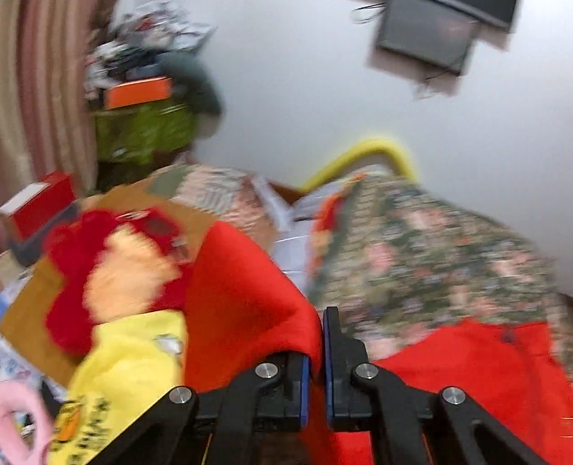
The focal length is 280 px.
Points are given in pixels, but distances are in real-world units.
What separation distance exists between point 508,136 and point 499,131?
5.8cm

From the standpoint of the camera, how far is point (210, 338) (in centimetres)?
14.0

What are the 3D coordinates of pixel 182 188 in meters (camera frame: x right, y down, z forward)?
(-0.330, -0.140, 0.832)

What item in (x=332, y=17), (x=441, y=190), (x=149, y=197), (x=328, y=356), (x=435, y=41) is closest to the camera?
(x=328, y=356)

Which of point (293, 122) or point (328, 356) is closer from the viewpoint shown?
point (328, 356)

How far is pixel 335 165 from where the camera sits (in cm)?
133.8

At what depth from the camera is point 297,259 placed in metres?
0.470

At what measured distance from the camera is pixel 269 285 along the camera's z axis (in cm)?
12.4

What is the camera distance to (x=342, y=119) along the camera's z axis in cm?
122.8

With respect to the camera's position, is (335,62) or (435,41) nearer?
(435,41)

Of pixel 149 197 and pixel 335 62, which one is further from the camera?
pixel 335 62

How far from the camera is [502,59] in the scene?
784mm

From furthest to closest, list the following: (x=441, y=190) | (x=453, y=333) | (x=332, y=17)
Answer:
(x=441, y=190), (x=332, y=17), (x=453, y=333)

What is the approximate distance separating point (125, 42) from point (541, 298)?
1841 mm

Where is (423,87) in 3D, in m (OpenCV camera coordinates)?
(0.585, -0.660, 1.017)

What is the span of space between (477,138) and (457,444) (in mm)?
1399

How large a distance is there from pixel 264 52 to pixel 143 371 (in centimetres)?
136.4

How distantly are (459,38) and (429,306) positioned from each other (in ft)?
3.585

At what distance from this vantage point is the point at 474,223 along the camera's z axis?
62.8 cm

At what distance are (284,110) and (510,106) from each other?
3.610ft

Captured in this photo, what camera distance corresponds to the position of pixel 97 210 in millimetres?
393

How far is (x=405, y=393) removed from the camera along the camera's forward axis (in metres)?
0.060

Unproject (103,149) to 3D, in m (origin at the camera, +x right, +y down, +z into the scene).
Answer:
(-0.923, -0.420, 1.137)
